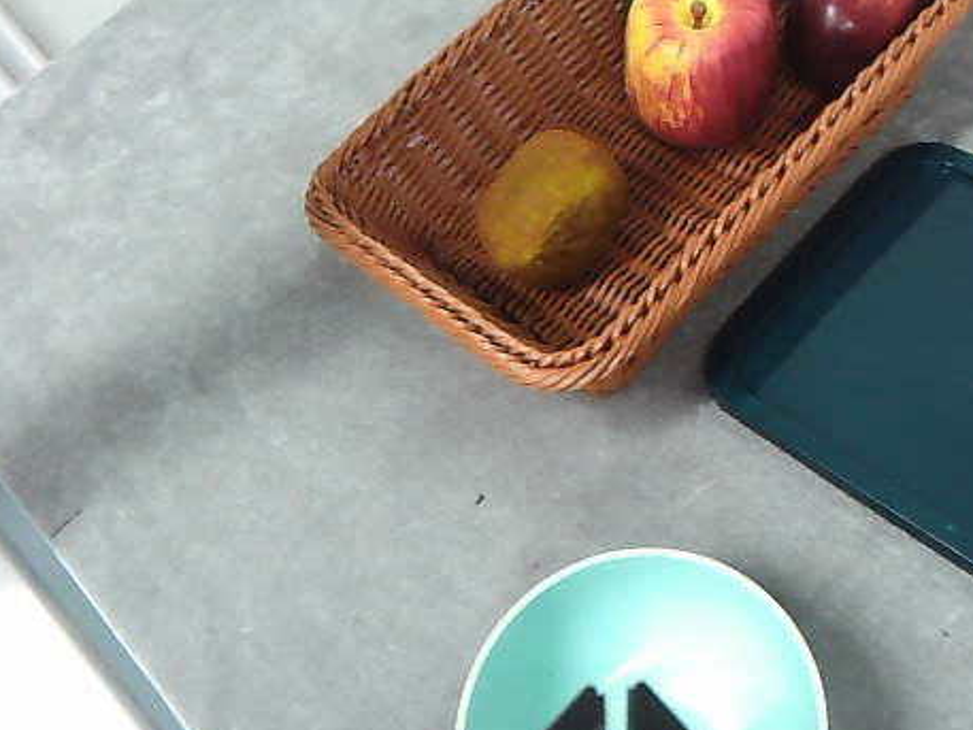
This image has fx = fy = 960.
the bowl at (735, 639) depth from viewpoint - 34.9 centimeters
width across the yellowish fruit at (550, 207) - 5.6 centimeters
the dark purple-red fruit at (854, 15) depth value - 41.2 centimeters
